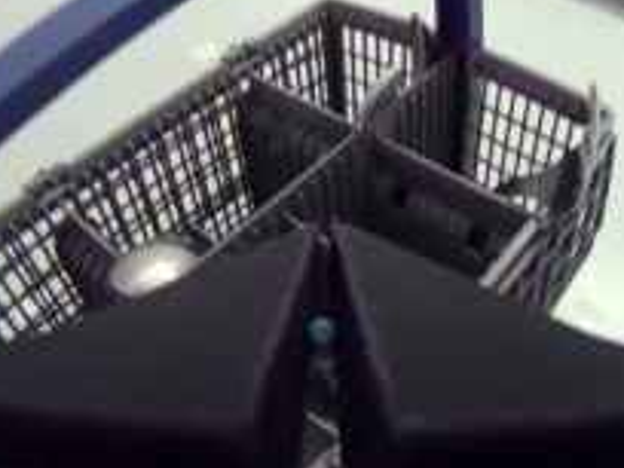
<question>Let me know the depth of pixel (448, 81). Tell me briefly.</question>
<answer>279mm or so.</answer>
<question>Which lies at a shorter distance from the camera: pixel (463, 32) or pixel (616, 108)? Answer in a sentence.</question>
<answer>Pixel (463, 32) is closest.</answer>
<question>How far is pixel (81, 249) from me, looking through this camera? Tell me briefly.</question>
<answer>246mm from the camera.</answer>
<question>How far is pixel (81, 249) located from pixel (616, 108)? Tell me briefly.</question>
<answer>About 340mm, straight-line.</answer>
